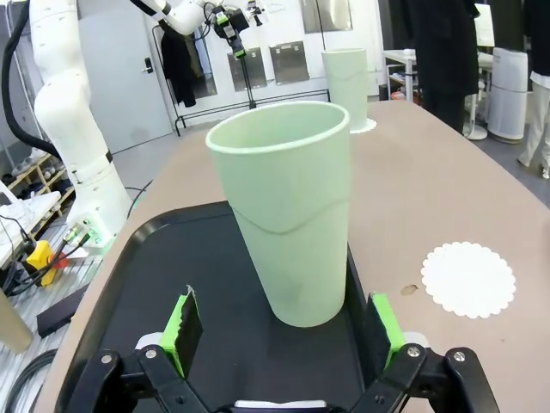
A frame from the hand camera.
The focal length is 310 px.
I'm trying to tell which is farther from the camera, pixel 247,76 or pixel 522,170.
Pixel 247,76

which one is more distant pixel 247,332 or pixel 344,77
Pixel 344,77

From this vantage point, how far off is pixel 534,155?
6.6ft

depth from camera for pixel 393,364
0.3ft

